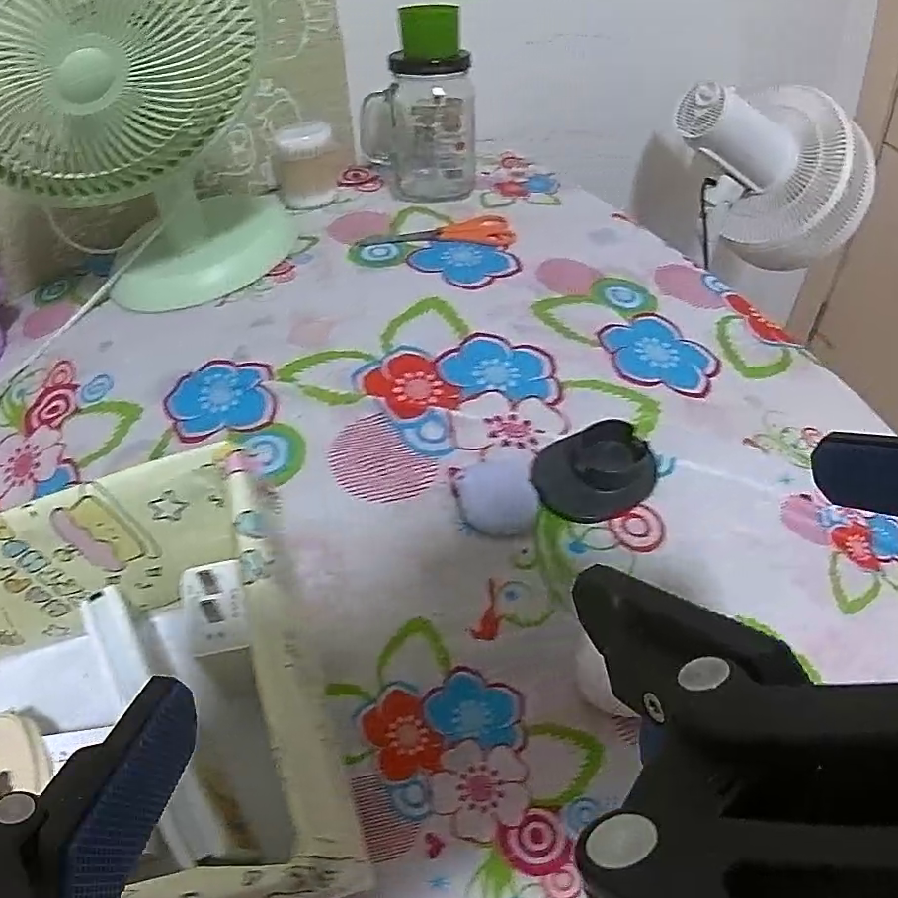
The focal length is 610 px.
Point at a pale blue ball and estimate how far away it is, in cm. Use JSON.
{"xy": [497, 496], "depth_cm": 29.8}
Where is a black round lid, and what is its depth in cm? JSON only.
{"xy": [596, 468], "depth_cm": 29.6}
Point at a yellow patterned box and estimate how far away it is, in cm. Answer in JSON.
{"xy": [299, 698], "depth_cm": 16.1}
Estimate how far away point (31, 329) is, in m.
0.444
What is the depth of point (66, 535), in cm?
20.9
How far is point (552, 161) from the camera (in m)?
0.682
